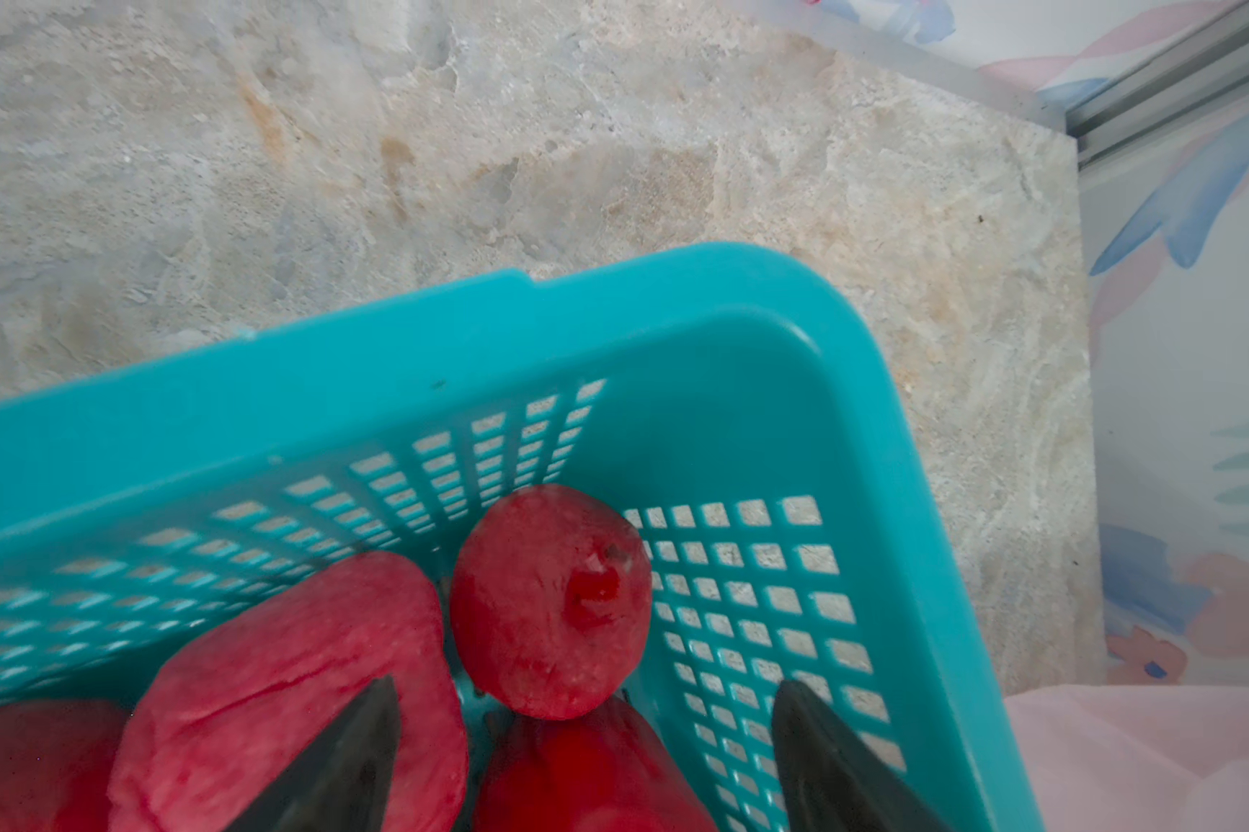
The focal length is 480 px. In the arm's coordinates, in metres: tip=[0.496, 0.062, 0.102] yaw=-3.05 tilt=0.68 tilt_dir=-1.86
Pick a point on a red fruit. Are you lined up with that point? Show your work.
Red fruit: pixel (551, 574)
Spot straight below the gripper: (565, 663)
Error right in the picture: about -0.004 m
Error up in the picture: about 0.020 m
Picture right, in the arm's axes = (cos(yaw), sin(yaw)) = (cos(-3.05), sin(-3.05)) = (-0.996, -0.091)
Picture up, in the arm's axes = (-sin(yaw), cos(yaw)) = (0.091, -0.996)
Move = error right * picture right + error up * picture up = -0.004 * (-0.996, -0.091) + 0.020 * (0.091, -0.996) = (0.006, -0.020) m
New position = tip + move = (0.496, 0.062) + (0.006, -0.020) = (0.502, 0.042) m
Distance to move = sqrt(0.006^2 + (-0.020)^2) = 0.021 m
Lined up (within 0.02 m)? 0.021 >= 0.02, so no
